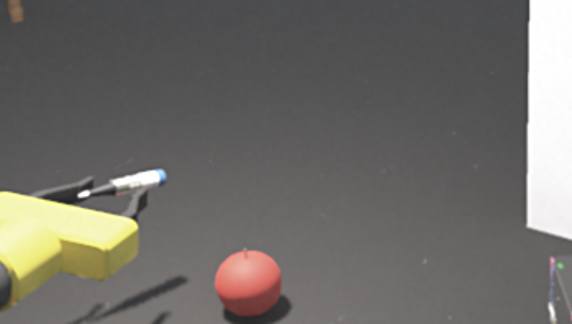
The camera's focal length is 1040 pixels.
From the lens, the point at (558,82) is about 4 ft away.
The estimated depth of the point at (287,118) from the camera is 5 ft.
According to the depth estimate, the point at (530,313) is 4 ft from the camera.
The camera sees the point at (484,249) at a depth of 4 ft.
